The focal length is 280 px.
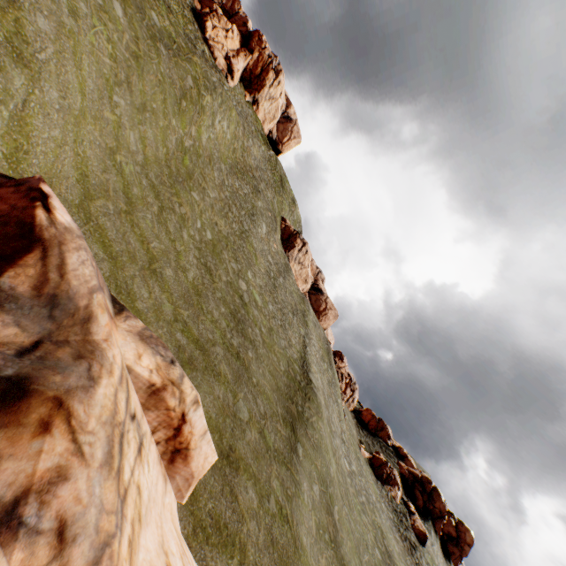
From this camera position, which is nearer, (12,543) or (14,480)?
(12,543)

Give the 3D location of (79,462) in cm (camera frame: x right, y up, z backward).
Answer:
(-325, -286, -452)

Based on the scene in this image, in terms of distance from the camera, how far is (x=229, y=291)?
23.9 m

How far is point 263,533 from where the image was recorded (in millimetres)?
12148

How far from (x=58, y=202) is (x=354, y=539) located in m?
29.2

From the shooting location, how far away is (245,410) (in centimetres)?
1648

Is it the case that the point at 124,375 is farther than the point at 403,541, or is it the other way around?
the point at 403,541

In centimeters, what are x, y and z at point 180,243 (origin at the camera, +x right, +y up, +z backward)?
(-701, 270, -1942)

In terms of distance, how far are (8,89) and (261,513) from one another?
1816 centimetres

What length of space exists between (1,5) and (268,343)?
2345 cm

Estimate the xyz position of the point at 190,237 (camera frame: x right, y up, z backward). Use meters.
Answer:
(-6.94, 3.42, -21.27)

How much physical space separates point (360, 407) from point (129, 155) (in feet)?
225

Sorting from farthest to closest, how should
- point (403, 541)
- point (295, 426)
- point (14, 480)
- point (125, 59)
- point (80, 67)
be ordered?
1. point (403, 541)
2. point (295, 426)
3. point (125, 59)
4. point (80, 67)
5. point (14, 480)

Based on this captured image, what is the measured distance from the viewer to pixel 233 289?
24.7m

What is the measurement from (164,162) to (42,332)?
724 inches

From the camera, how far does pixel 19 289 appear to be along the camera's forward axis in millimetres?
5246

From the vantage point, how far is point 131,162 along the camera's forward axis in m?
16.2

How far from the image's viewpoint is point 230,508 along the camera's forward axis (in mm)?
11320

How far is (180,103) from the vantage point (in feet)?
77.7

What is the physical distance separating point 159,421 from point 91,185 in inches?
408

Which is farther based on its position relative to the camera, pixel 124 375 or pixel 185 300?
pixel 185 300

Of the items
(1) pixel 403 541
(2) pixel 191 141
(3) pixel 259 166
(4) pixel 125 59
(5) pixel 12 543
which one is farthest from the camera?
(3) pixel 259 166

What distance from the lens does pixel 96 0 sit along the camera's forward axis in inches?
558
